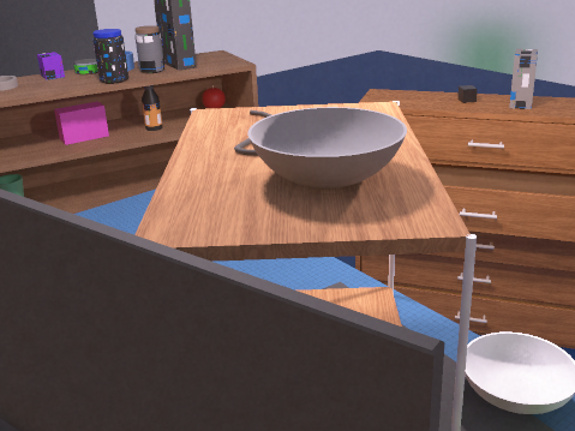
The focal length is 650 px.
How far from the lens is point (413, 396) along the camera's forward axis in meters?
0.203

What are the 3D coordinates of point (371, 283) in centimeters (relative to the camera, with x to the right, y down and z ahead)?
(13.7, 11.1, 106.6)

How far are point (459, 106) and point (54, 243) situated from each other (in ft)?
6.259

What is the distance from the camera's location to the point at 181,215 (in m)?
0.591

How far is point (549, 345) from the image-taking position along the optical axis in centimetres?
83.7

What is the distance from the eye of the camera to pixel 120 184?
220.0cm

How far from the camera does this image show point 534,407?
0.741m

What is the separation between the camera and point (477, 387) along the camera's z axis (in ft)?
2.540

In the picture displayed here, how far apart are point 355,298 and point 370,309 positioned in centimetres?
3.6

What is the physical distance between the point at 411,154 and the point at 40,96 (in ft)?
4.677

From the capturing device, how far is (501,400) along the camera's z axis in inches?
29.60

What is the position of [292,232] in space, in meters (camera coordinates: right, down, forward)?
(0.004, 0.014, 0.551)

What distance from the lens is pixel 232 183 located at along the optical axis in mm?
655

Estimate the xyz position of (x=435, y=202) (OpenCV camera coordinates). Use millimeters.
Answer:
(134, -12, 593)

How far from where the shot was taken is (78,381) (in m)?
0.334
